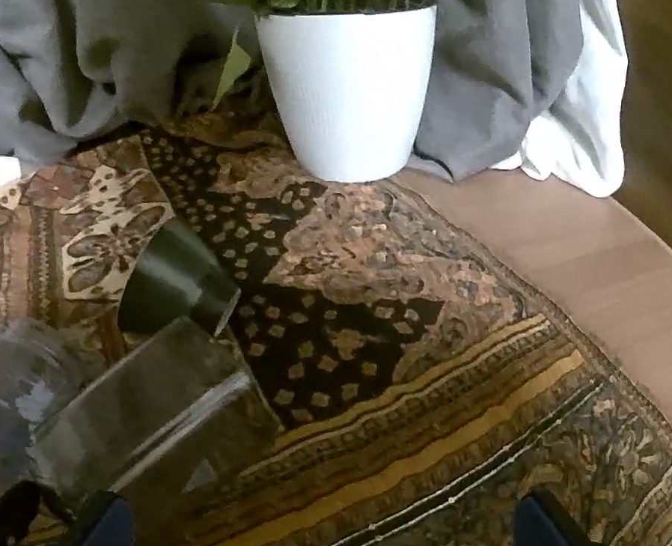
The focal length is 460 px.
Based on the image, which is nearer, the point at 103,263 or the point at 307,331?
the point at 307,331

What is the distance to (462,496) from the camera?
0.18 m

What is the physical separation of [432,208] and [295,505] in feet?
0.82

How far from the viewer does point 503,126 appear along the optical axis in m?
0.36

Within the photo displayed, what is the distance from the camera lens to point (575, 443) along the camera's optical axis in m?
0.20

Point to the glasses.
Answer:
(159,410)

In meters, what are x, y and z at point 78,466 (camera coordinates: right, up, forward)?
(-0.096, -0.067, 0.140)

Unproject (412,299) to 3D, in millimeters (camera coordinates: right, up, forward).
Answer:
(47, -16, 280)

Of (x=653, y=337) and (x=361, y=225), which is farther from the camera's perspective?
(x=361, y=225)

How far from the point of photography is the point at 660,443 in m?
0.20

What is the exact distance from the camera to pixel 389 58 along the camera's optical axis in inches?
12.07

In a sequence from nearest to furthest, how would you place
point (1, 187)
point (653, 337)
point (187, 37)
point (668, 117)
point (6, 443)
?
point (6, 443) < point (653, 337) < point (668, 117) < point (187, 37) < point (1, 187)

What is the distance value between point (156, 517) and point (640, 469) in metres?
0.23

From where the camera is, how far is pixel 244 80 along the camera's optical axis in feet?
1.45

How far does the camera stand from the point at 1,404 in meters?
0.16

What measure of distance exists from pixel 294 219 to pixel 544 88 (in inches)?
9.63

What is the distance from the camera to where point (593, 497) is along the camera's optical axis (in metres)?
0.18

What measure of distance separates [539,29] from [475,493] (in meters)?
0.34
